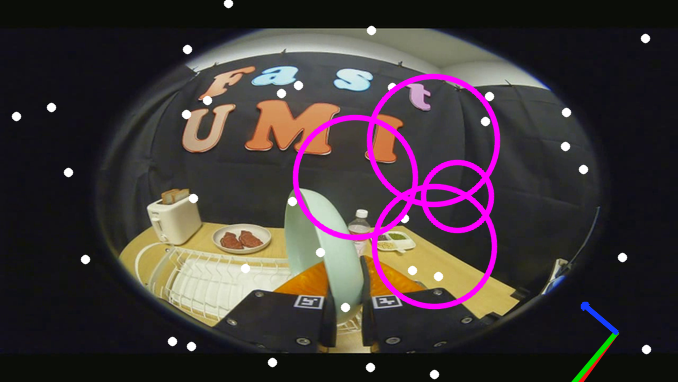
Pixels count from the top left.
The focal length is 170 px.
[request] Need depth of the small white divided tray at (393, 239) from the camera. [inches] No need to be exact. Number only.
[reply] 25
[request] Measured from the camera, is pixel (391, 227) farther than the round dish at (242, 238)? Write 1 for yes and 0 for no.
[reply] 1
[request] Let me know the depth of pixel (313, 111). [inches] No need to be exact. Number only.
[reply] 24
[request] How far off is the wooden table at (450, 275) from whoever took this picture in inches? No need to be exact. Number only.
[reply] 15
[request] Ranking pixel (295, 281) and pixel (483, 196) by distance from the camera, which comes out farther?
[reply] pixel (483, 196)
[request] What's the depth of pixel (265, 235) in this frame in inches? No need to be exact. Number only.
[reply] 21
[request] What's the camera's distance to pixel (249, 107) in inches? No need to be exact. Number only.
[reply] 21
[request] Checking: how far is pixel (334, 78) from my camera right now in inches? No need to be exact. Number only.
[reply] 23
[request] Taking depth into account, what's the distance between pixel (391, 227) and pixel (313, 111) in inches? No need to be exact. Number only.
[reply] 27
